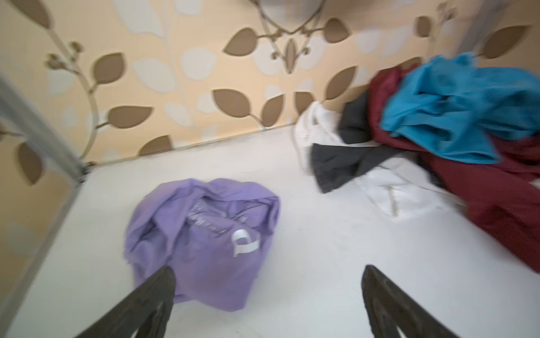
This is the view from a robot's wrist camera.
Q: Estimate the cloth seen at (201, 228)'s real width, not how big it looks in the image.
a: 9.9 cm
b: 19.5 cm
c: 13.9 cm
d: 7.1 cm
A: b
